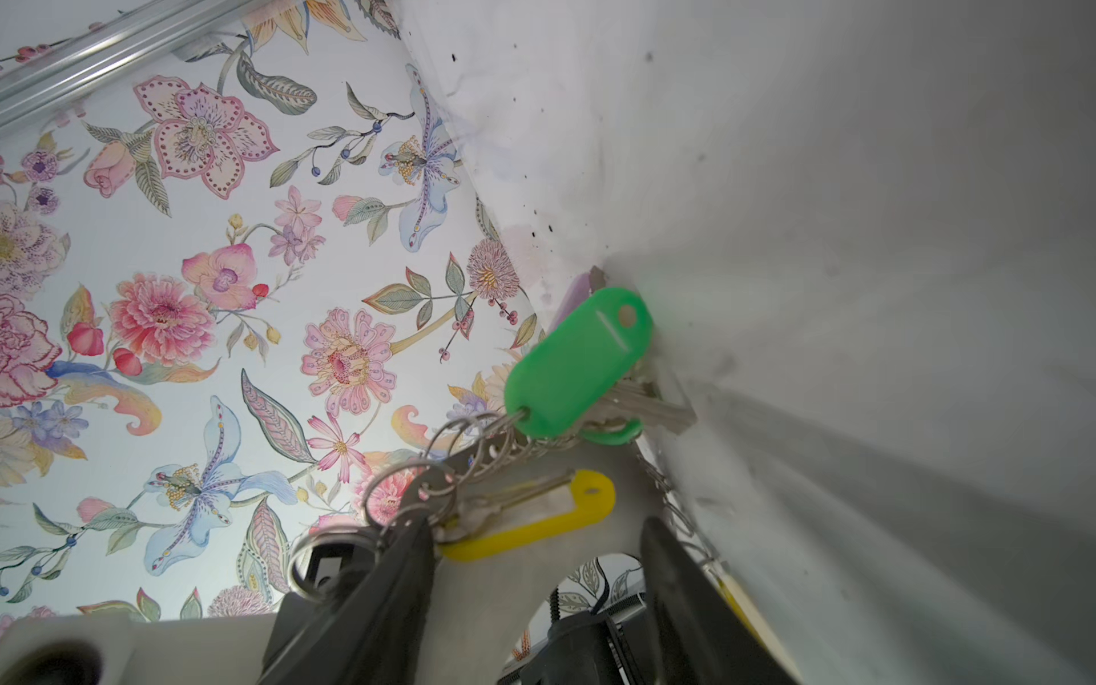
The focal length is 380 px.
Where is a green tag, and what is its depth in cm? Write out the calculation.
Location: (584, 358)
Edges: (550, 334), (607, 390)
Apparent size = √((607 − 550)² + (390 − 334)²) = 80 px
Physical size ≈ 2.1 cm
Distance from the camera = focal length × physical size ÷ apparent size = 380 × 2.1 ÷ 80 = 10.0 cm
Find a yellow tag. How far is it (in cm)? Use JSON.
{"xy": [492, 540], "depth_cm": 10.9}
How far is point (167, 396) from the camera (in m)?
0.552
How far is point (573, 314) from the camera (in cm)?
10.9
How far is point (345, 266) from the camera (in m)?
0.564
